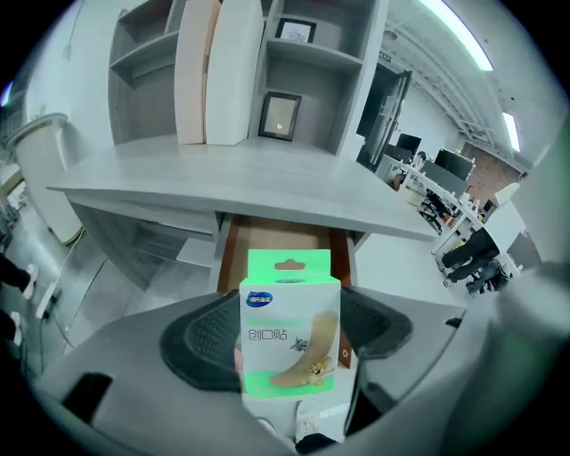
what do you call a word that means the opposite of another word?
It's called an antonym.
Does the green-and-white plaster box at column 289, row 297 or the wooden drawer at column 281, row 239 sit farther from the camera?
wooden drawer
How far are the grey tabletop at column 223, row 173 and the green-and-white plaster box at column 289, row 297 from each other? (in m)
0.132
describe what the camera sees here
A gripper holds a small green and white box in front of a grey desk with shelves and an open drawer, with an office area in the background on the right.
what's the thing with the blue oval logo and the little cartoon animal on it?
It's a box of adhesive bandages.
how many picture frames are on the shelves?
Two picture frames.
